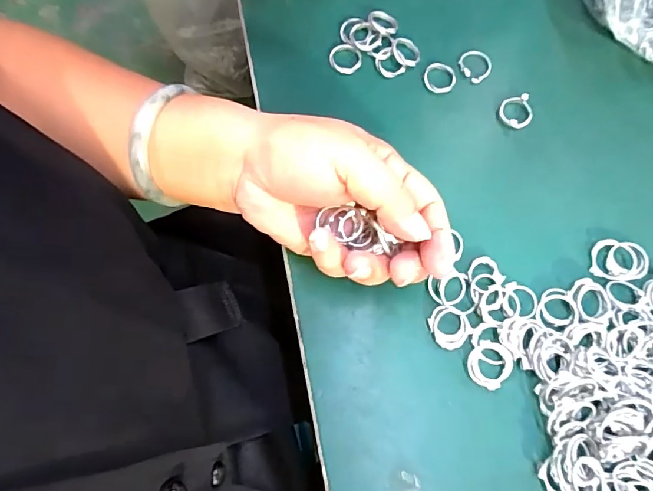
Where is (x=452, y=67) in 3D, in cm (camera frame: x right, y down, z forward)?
(8.4, -11.8, 30.4)

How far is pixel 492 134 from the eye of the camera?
0.295 metres

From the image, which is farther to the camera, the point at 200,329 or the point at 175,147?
the point at 200,329

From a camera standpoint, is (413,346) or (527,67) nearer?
(413,346)

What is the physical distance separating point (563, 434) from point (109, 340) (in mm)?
221

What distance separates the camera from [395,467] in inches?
9.32

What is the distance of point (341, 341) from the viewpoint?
25.6cm

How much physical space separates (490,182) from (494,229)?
0.101ft

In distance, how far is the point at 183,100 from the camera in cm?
24.7

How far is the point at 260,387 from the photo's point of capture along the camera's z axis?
1.005ft

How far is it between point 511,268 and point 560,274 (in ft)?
0.096

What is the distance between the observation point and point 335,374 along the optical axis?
0.250 metres

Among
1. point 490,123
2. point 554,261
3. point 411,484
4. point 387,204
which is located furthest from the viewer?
point 490,123

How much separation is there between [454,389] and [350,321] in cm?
6.7

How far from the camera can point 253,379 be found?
0.995 feet

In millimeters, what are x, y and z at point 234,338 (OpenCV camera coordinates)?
(-61, 62, 303)

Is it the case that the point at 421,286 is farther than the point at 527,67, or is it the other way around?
the point at 527,67

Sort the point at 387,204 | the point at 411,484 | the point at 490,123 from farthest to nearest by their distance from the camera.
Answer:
1. the point at 490,123
2. the point at 411,484
3. the point at 387,204

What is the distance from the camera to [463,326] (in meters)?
0.255

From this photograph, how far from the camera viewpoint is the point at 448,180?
0.285 meters

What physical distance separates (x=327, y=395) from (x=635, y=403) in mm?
158

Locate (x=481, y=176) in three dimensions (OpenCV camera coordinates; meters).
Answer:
(0.097, -0.043, 0.285)

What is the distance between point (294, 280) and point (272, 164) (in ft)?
0.244
